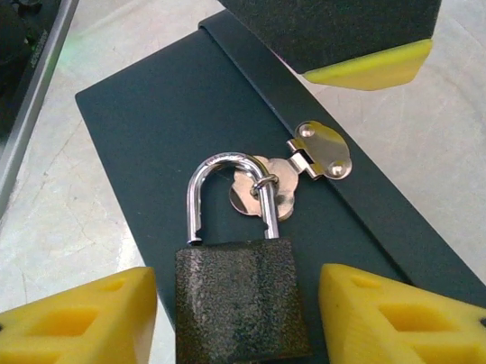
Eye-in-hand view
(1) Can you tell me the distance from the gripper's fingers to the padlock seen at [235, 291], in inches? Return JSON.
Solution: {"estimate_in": 0.3}
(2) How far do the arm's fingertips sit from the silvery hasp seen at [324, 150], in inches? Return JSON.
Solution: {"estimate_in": 1.9}
